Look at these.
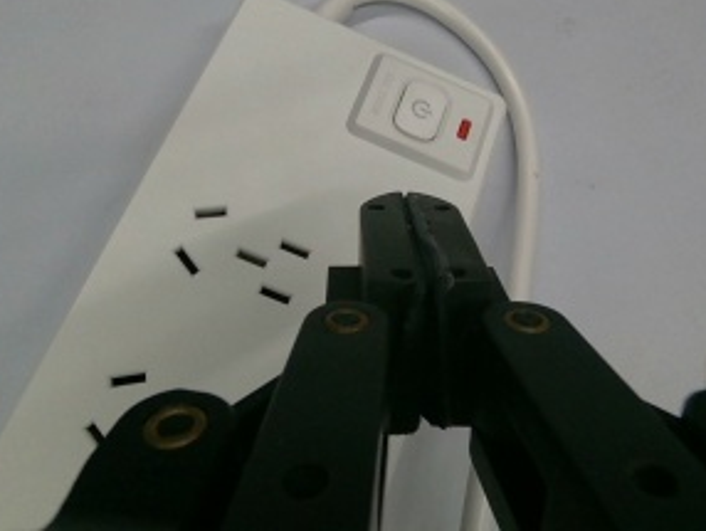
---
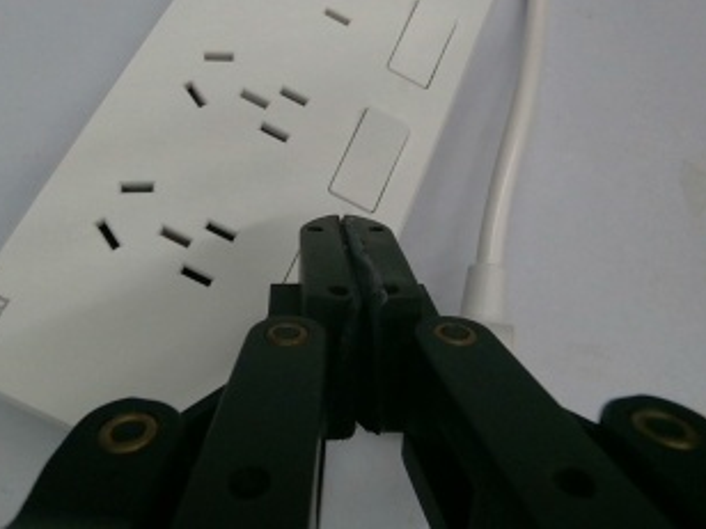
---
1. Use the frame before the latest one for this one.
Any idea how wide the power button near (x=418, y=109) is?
Around 0.013m.
